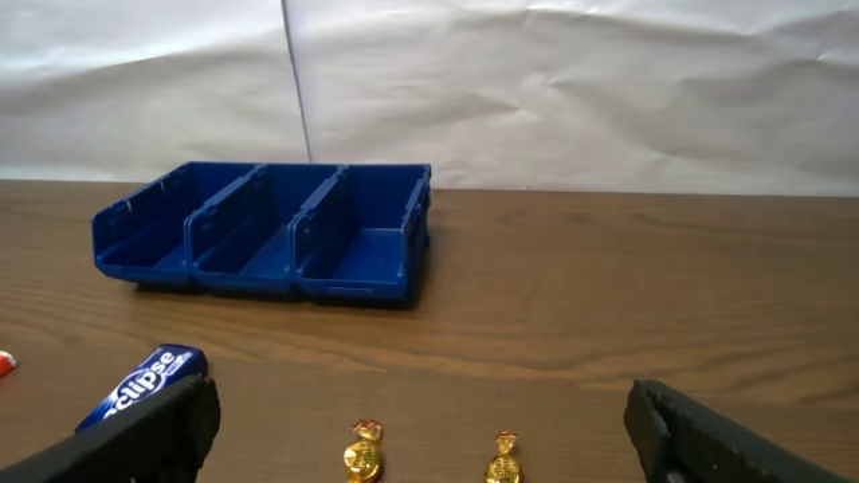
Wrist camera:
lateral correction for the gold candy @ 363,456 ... Left.
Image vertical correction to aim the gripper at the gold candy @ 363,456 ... Down.
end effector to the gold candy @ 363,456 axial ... 3.7 inches.
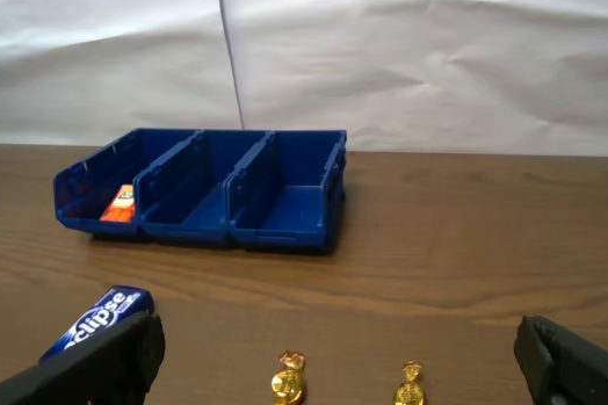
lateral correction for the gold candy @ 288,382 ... Left.
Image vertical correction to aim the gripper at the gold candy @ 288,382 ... Down.
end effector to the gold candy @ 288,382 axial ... 3.8 inches.
